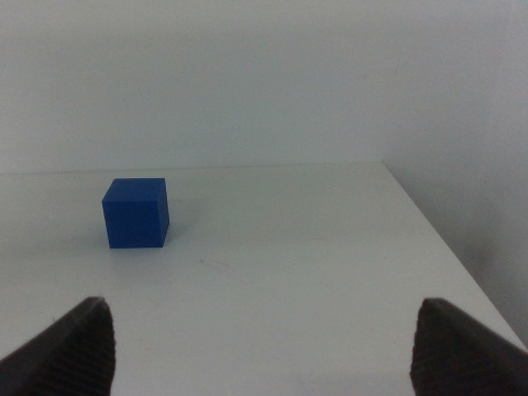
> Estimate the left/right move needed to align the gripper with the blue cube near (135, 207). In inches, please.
4.0in left
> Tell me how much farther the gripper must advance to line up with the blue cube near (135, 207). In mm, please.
324mm
